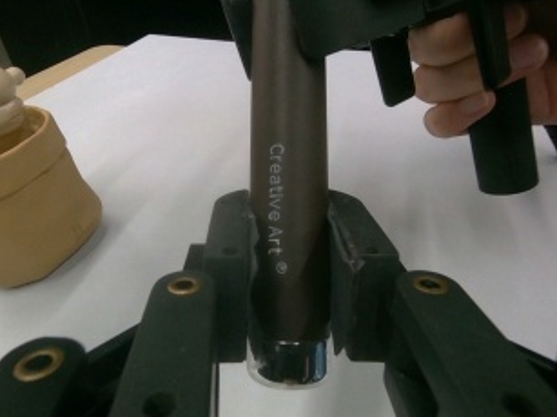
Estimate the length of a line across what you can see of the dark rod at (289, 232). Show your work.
Actual span ~ 8.2 cm
Edge pixels: (289, 11), (289, 385)
Apparent span = 385 - 11 = 374 px
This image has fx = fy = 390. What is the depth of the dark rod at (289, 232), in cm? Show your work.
Distance from the camera = focal length * actual span / apparent span = 390 * 8.2 / 374 = 8.6 cm
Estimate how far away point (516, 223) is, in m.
0.243
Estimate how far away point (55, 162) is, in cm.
20.4
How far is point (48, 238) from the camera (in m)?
0.209
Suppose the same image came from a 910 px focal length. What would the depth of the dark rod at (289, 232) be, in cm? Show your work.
Distance from the camera = focal length * actual span / apparent span = 910 * 8.2 / 374 = 20.0 cm
